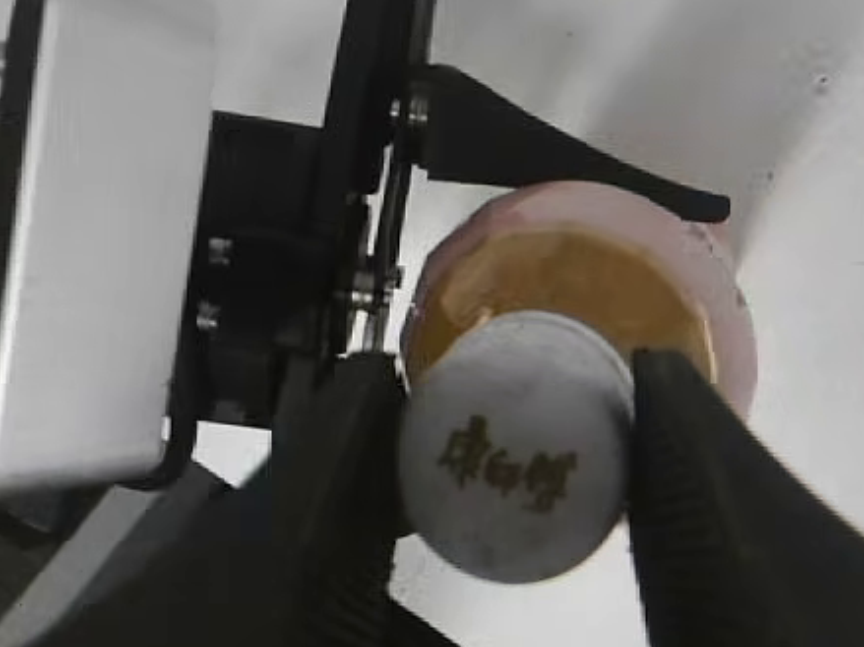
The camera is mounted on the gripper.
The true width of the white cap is 23 mm.
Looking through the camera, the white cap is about 96 mm away.
